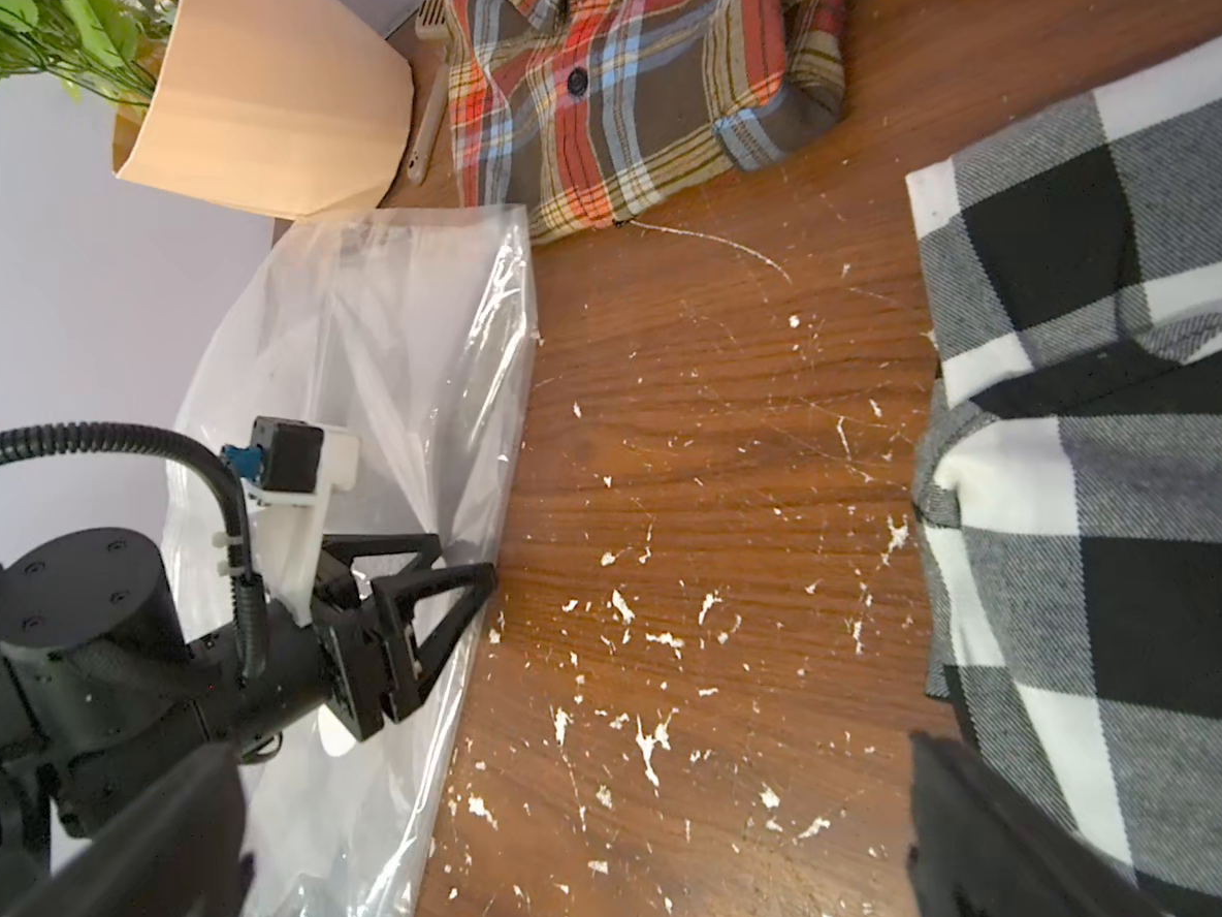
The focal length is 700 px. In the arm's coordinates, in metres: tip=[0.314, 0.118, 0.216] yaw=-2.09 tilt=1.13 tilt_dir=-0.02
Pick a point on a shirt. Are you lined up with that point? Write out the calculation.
Shirt: pixel (648, 65)
Where the gripper would land if lowered straight down: (976, 766)
Offset right in the image ≈ -0.057 m
Offset up in the image ≈ 0.288 m
Image right, in the arm's axes = (cos(yaw), sin(yaw)) = (cos(-2.09), sin(-2.09)) = (-0.496, -0.868)
Image up, in the arm's axes = (-sin(yaw), cos(yaw)) = (0.868, -0.496)
Move = offset right · image right + offset up · image up = -0.057 · (-0.496, -0.868) + 0.288 · (0.868, -0.496) = (0.278, -0.093) m
New position = tip + move = (0.314, 0.118) + (0.278, -0.093) = (0.592, 0.025) m
Distance to move = √(0.278² + (-0.093)²) = 0.293 m
Lined up (within 0.02 m)? 0.293 ≥ 0.02, so no
